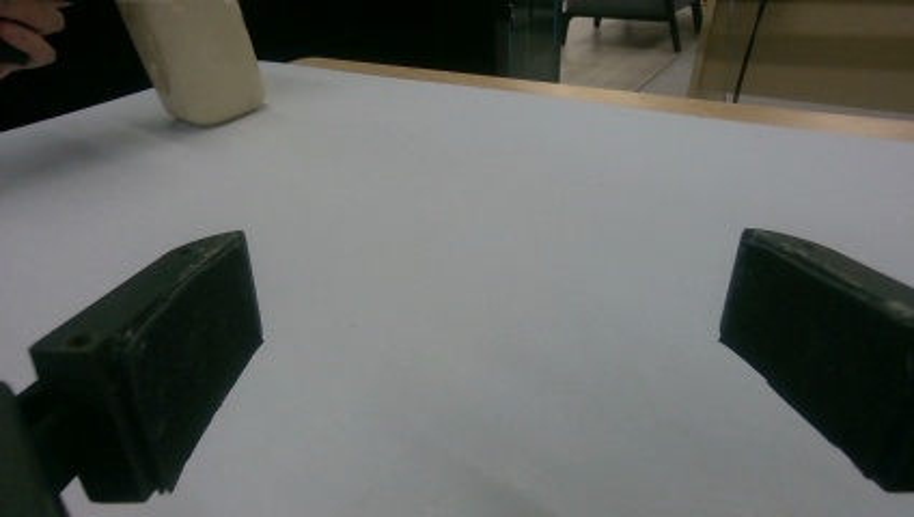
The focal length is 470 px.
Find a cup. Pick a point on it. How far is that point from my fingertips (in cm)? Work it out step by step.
Where the fingertips would meet: at (493, 285), depth: about 11.2 cm
Cup: at (195, 59), depth: about 40.4 cm
Forward = object depth - fingertip depth = 40.4 - 11.2 = 29.2 cm
Right of the fingertips: about -23.6 cm
Down from the fingertips: about -18.0 cm
Total distance = sqrt(forward^2 + right^2 + down^2) = sqrt(29.2^2 + (-23.6)^2 + (-18.0)^2) = 41.6 cm
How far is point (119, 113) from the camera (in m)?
0.508
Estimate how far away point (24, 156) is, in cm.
42.1
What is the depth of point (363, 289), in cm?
23.2
